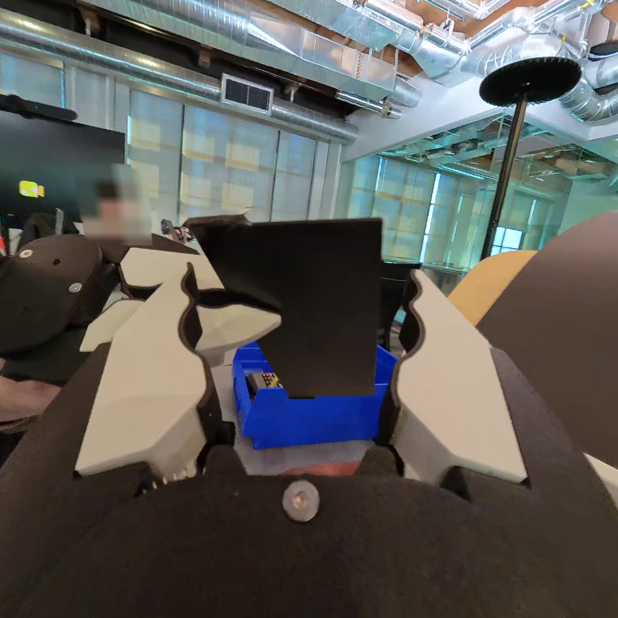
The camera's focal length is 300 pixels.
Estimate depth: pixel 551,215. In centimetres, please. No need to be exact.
About 495 cm.
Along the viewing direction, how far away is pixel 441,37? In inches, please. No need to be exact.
About 96 in.
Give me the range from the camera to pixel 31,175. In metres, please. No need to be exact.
About 2.76 m.
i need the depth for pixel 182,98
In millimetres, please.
About 4274 mm.
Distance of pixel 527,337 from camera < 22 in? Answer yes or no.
Yes.
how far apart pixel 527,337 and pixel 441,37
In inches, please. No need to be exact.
About 129 in.
